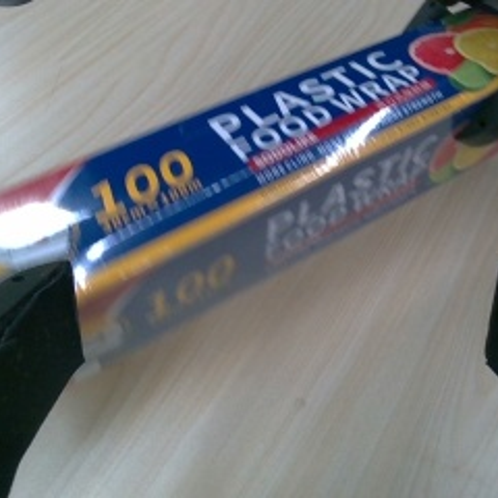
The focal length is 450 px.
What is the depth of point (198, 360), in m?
0.236
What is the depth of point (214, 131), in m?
0.160
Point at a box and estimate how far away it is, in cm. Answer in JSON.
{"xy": [179, 214], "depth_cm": 14.7}
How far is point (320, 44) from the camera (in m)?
0.367
